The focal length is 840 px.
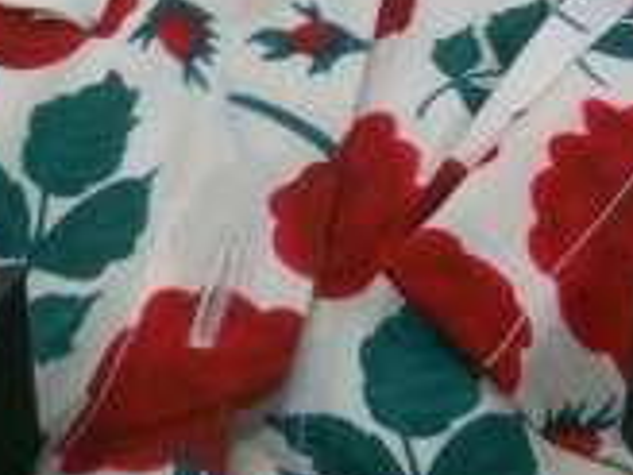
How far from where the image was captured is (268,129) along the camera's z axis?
12.8 cm

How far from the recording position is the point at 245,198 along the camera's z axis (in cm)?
12.2

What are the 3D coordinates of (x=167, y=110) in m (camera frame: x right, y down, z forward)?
(-0.023, -0.020, 0.129)

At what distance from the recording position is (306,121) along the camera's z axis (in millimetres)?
129

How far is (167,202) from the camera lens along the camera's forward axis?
0.122m

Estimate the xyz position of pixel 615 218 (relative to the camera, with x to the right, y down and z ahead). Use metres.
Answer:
(0.043, -0.003, 0.125)

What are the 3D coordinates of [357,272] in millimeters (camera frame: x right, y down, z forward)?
(6, 5, 123)

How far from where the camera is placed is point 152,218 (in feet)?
0.396

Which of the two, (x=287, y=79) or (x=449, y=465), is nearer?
(x=449, y=465)

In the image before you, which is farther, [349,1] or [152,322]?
[349,1]

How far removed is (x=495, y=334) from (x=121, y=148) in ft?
0.200

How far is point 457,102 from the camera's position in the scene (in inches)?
5.42

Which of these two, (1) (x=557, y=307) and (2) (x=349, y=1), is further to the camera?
(2) (x=349, y=1)

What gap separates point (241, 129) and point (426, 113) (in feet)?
0.099

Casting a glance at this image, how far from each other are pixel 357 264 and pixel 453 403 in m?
0.024

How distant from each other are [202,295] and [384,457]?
3.3cm

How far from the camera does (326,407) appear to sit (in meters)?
0.113

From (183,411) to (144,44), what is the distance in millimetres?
65

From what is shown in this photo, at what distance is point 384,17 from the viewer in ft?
0.469

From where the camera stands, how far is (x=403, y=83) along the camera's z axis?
138 mm

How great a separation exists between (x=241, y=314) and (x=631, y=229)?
0.056 metres
